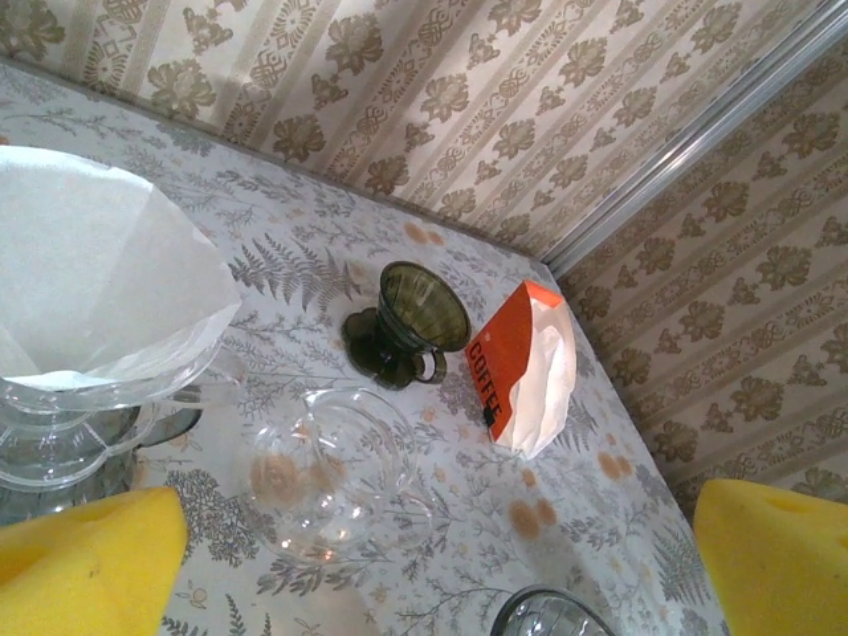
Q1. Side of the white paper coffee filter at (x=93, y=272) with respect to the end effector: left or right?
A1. left

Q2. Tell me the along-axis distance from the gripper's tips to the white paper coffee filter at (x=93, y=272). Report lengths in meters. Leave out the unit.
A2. 0.142

